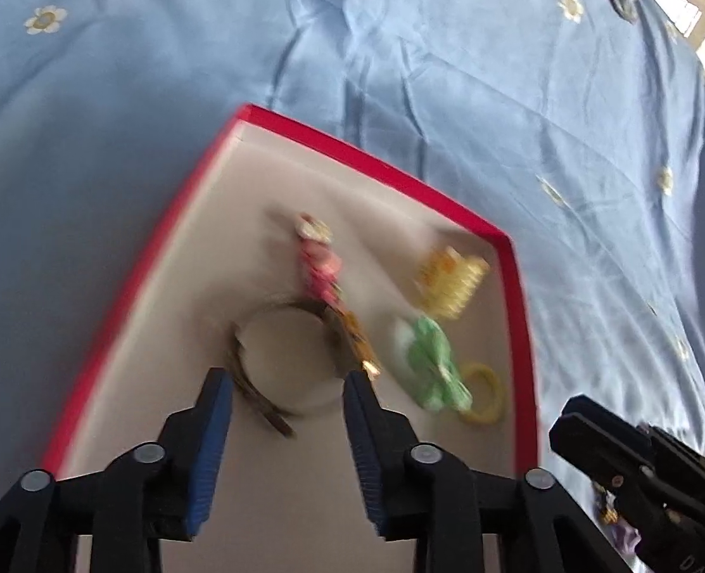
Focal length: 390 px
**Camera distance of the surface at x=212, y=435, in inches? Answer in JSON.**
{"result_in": 3.4}

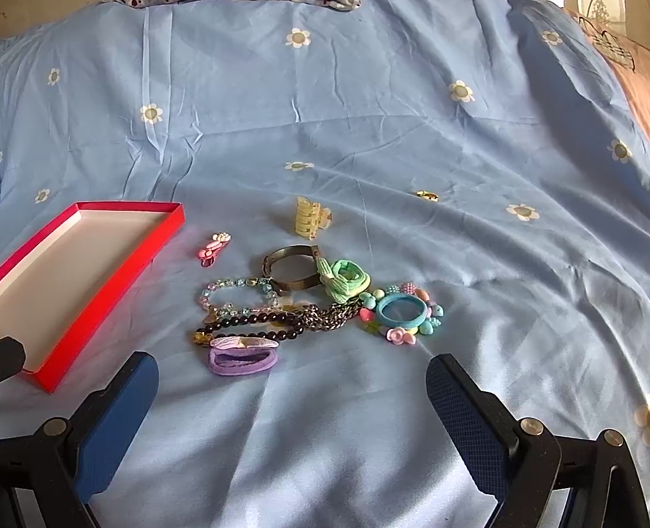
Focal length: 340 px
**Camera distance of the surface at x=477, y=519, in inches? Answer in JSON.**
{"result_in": 5.0}

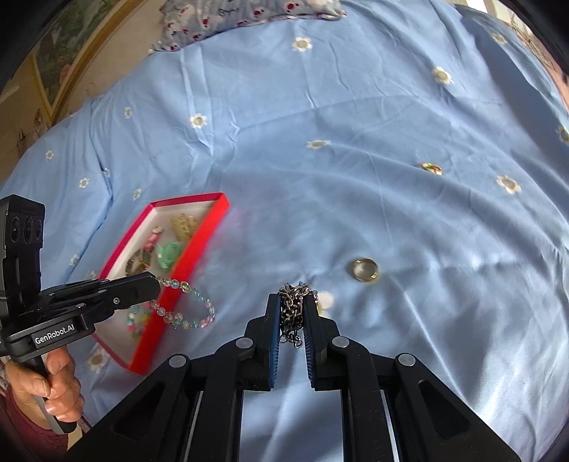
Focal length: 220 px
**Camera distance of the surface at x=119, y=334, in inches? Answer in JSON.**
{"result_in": 8.8}

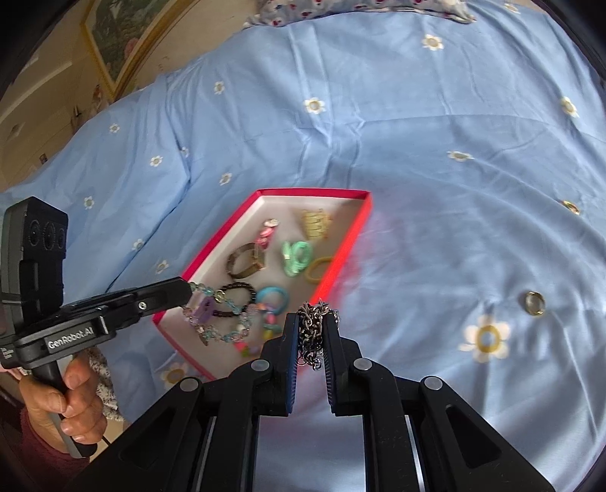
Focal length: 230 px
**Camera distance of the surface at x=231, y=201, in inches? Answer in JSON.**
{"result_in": 20.4}

